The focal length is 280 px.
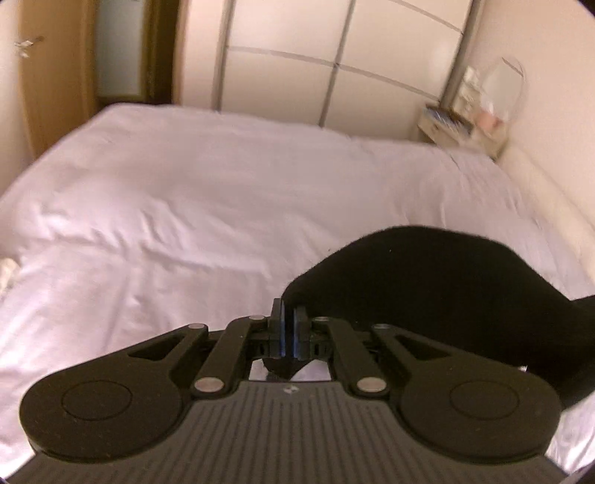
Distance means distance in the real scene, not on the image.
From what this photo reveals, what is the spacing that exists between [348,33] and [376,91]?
46.0 cm

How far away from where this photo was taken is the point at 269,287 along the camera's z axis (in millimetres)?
435

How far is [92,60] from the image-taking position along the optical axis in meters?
1.31

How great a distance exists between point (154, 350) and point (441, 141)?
1.79m

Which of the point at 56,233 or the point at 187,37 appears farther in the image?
the point at 187,37

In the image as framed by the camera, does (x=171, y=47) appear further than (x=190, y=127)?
Yes

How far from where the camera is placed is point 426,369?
6.2 centimetres

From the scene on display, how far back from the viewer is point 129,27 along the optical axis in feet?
6.16

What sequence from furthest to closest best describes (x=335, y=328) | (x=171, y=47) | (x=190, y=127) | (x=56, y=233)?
1. (x=171, y=47)
2. (x=190, y=127)
3. (x=56, y=233)
4. (x=335, y=328)

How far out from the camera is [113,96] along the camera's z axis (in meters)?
2.39

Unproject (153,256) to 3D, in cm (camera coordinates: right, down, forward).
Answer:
(-22.6, 2.8, 41.2)

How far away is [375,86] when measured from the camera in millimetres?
1657

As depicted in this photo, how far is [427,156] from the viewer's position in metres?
0.87

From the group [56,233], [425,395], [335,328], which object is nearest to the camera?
[425,395]

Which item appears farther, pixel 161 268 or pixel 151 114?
pixel 151 114

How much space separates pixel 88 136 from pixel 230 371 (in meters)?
0.88

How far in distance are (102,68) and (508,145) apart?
3.74m

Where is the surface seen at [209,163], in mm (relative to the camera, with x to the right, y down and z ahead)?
(-194, -179, 621)

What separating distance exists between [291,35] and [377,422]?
1956 millimetres

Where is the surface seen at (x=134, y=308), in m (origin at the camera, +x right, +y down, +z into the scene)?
(-0.225, 0.099, 0.343)

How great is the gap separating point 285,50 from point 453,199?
4.948 feet

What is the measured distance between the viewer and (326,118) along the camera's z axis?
1842 millimetres

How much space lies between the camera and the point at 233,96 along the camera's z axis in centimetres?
173.9
